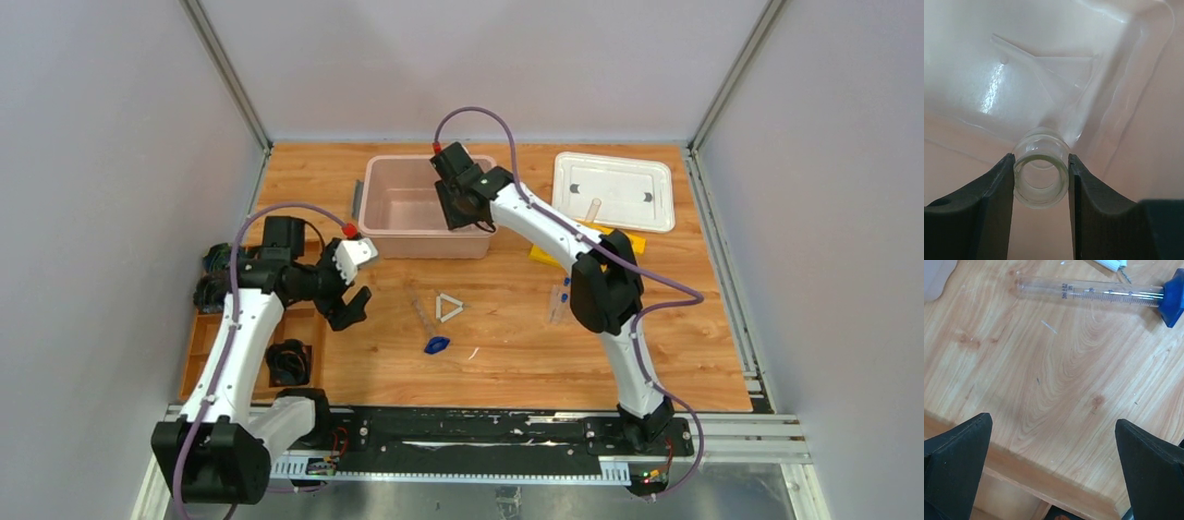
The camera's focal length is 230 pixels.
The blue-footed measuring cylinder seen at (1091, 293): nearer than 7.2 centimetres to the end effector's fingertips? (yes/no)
No
